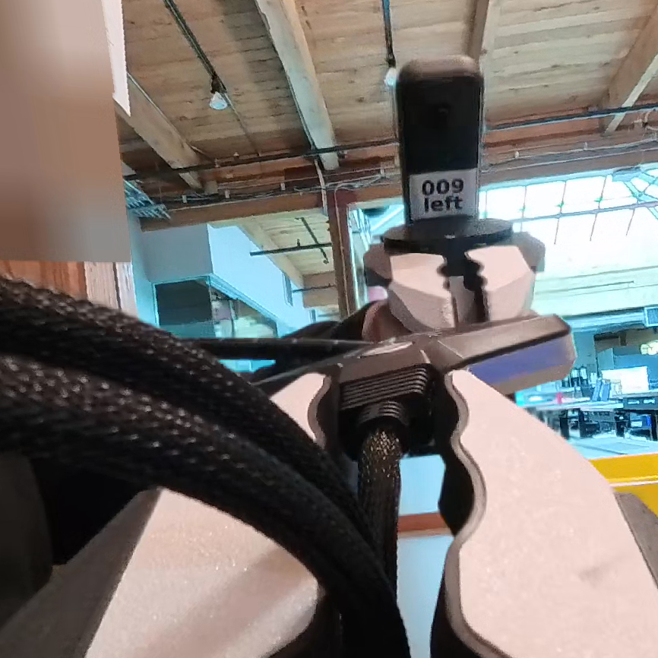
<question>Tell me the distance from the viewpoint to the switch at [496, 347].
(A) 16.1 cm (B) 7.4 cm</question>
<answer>(A)</answer>
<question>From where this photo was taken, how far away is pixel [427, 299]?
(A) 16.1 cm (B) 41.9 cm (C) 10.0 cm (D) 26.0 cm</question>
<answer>(D)</answer>
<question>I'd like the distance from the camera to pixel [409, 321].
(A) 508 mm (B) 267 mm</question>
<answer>(B)</answer>
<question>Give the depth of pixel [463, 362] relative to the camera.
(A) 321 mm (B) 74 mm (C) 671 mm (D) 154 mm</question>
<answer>(D)</answer>
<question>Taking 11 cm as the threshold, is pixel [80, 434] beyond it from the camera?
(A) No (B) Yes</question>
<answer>(A)</answer>
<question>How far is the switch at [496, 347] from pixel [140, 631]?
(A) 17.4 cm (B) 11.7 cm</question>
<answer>(B)</answer>
